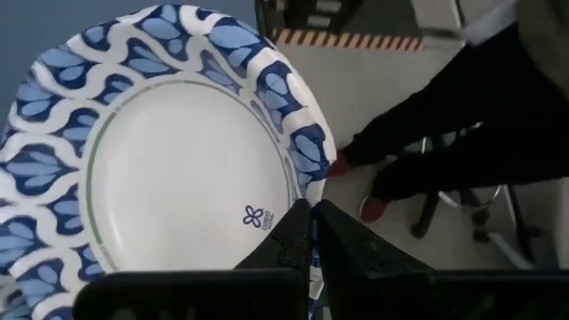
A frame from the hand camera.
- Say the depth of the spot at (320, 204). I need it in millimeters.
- 100 mm
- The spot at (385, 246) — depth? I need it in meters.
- 0.068 m
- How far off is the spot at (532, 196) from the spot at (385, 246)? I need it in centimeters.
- 192.3 cm
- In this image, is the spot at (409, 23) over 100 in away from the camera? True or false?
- false
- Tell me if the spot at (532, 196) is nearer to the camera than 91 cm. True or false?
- false
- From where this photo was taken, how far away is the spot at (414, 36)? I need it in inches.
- 60.4 in
